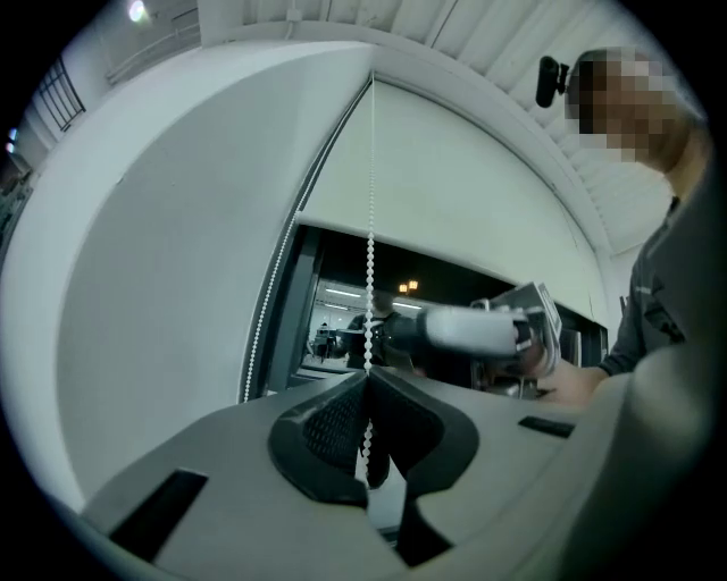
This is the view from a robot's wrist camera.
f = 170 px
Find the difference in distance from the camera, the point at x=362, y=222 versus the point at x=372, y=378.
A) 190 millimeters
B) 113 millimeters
A

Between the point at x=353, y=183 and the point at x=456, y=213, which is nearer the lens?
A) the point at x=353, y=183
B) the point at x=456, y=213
A

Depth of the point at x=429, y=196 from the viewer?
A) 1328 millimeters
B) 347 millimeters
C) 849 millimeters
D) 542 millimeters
B

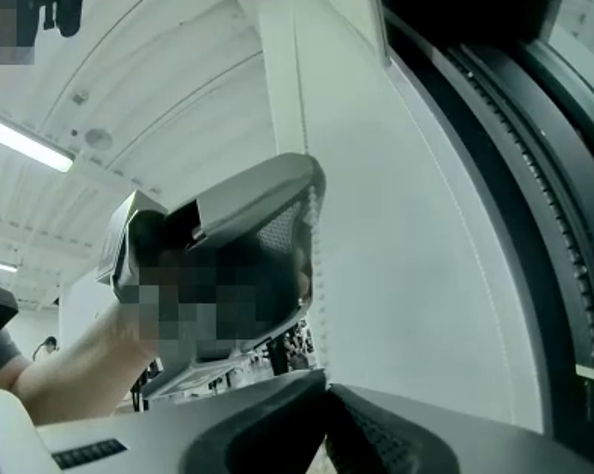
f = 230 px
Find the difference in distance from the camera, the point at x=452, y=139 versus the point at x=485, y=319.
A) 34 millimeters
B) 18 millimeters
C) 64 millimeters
C

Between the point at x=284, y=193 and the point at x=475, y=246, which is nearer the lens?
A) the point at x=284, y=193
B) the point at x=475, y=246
A

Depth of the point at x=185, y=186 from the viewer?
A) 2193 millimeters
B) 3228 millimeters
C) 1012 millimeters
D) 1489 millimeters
A

